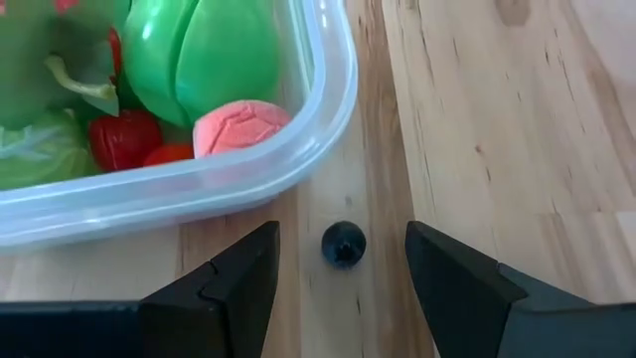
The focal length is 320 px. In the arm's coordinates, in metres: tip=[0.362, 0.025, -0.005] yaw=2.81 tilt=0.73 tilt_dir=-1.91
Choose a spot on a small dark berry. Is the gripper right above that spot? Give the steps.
Small dark berry: pixel (344, 244)
Spot straight below the gripper: (350, 238)
Offset right in the picture ≈ -0.002 m
Offset up in the picture ≈ -0.002 m
Picture right, in the arm's axes = (cos(yaw), sin(yaw)) = (cos(2.81), sin(2.81)) = (-0.946, 0.326)
Picture up, in the arm's axes = (-sin(yaw), cos(yaw)) = (-0.326, -0.946)
Move = offset right · picture right + offset up · picture up = -0.002 · (-0.946, 0.326) + (-0.002) · (-0.326, -0.946) = (0.003, 0.001) m
Target = tip + move = (0.362, 0.025) + (0.003, 0.001) = (0.365, 0.026) m
Distance to move = √(0.003² + 0.001²) = 0.003 m
Lined up (within 0.02 m)? 0.003 < 0.02, so yes
